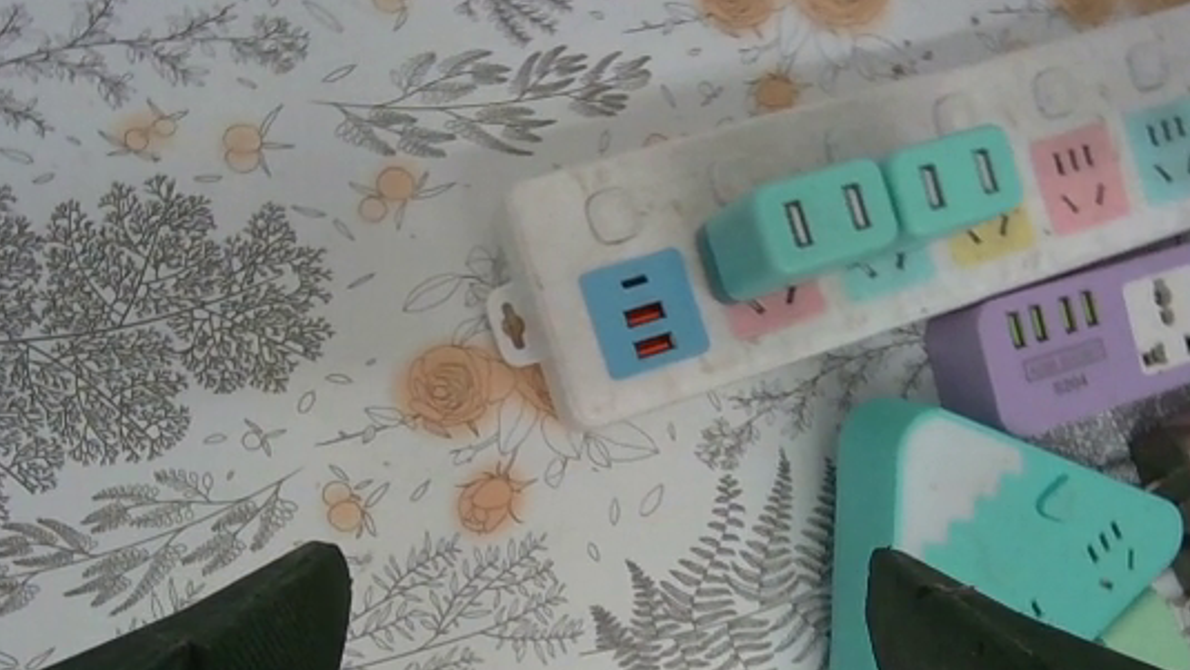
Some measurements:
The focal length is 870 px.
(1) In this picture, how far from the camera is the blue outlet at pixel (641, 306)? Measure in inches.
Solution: 10.6
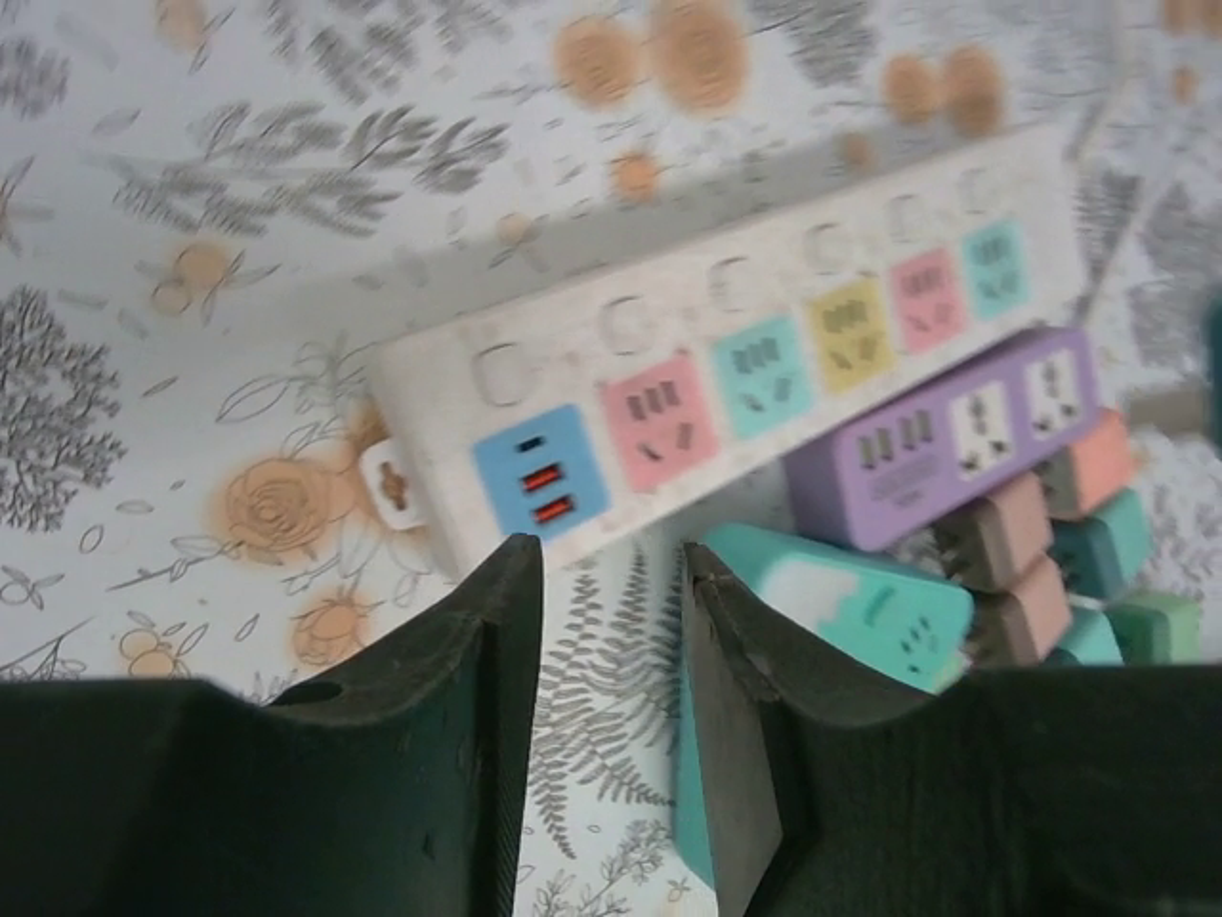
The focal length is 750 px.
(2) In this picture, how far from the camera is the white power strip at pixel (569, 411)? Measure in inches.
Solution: 8.5
